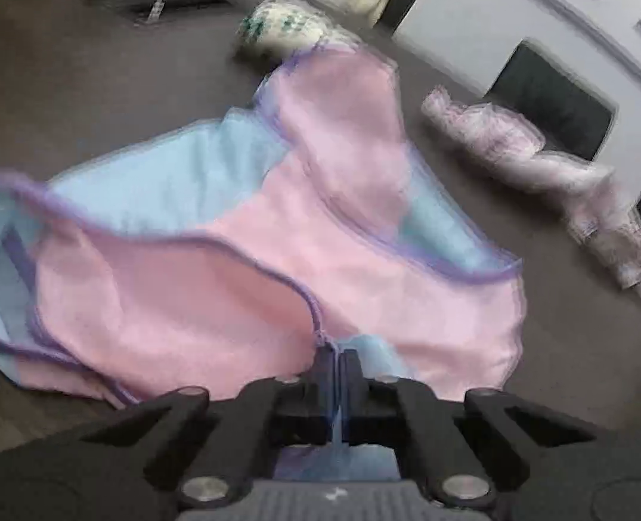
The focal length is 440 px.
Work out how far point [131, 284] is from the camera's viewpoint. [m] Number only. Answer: 0.153
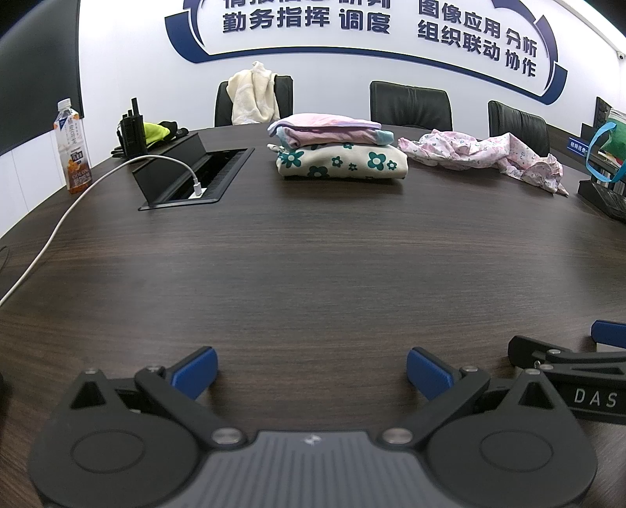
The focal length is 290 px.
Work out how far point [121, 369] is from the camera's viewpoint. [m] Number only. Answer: 0.147
